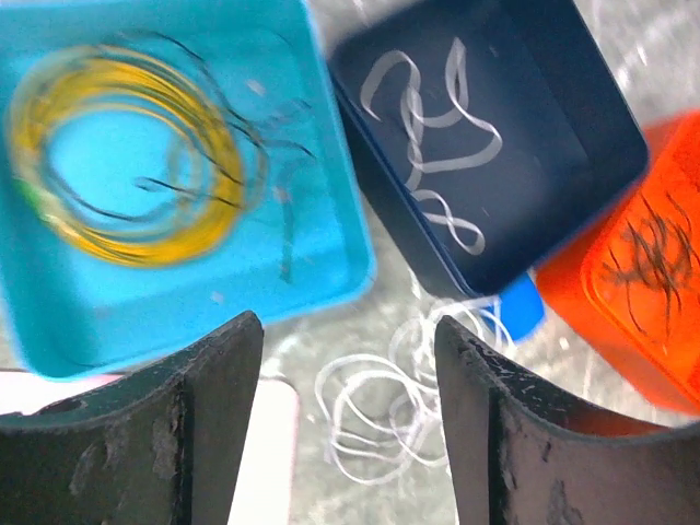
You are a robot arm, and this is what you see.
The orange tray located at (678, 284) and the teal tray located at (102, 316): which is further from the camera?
The orange tray

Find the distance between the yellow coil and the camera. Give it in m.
Roughly 0.269 metres

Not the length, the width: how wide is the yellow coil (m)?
Roughly 0.139 metres

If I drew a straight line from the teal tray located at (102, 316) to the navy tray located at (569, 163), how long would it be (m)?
Roughly 0.356 metres

